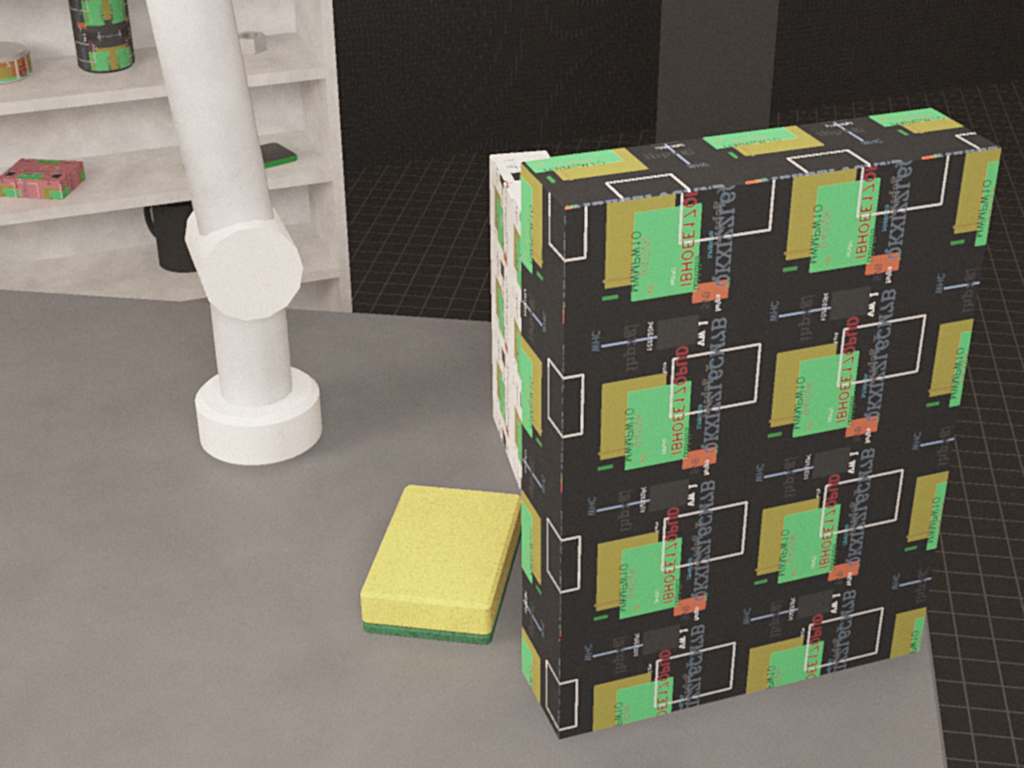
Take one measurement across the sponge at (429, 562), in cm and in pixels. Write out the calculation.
Physical span ≈ 7.2 cm
Edge pixels: (376, 557), (510, 571)
Span in the image = √((510 - 376)² + (571 - 557)²) = 135 px
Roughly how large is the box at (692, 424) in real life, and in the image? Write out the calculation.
Physical span ≈ 20.2 cm
Edge pixels: (521, 425), (955, 423)
Span in the image = √((955 - 521)² + (425 - 423)²) = 434 px
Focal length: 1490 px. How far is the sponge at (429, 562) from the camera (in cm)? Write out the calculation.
Depth = focal length × physical span / span in the image = 1490 × 7.2 / 135 = 79.5 cm
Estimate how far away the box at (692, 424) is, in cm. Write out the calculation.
Depth = focal length × physical span / span in the image = 1490 × 20.2 / 434 = 69.4 cm
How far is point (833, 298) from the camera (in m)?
0.63
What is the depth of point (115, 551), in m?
0.84
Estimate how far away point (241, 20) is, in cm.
207.8
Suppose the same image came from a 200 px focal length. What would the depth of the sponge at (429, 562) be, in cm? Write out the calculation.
Depth = focal length × physical span / span in the image = 200 × 7.2 / 135 = 10.7 cm
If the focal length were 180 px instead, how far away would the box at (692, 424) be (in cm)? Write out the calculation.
Depth = focal length × physical span / span in the image = 180 × 20.2 / 434 = 8.4 cm
